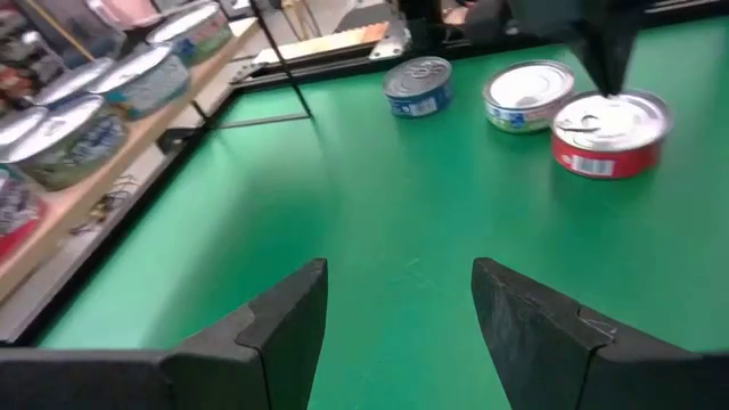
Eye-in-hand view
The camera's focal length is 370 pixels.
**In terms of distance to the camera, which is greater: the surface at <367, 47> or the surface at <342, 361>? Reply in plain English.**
Looking at the surface at <367, 47> and the surface at <342, 361>, the one further back is the surface at <367, 47>.

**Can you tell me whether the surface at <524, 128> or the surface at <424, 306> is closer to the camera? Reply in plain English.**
Between the surface at <524, 128> and the surface at <424, 306>, the one closer to the camera is the surface at <424, 306>.

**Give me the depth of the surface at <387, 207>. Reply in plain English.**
Measured from the camera, the surface at <387, 207> is 36.5 cm away.

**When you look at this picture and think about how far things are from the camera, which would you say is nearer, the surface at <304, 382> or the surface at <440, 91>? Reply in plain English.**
Of the two, the surface at <304, 382> and the surface at <440, 91>, the one nearest the camera is the surface at <304, 382>.

